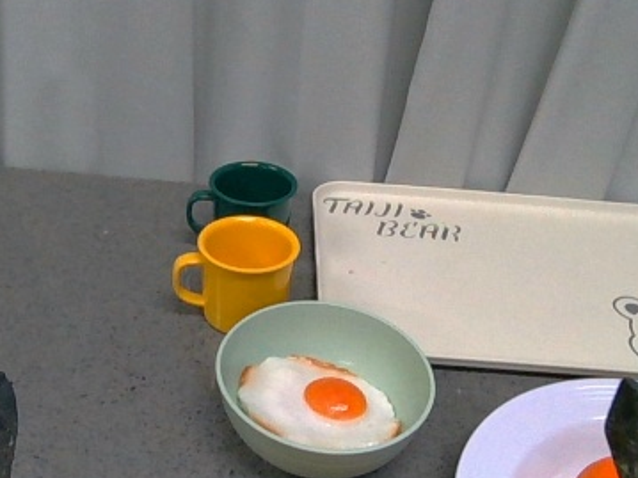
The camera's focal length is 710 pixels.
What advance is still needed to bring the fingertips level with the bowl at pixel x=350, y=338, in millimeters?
323 mm.
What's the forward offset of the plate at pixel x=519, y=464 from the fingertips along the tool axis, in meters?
0.228 m.
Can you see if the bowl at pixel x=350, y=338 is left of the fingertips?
No.
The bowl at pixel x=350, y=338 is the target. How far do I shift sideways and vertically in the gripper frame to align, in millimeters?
Right: 67 mm, down: 220 mm.
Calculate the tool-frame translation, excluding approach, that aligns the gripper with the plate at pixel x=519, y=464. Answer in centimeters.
Right: 15.8 cm, down: 24.5 cm.
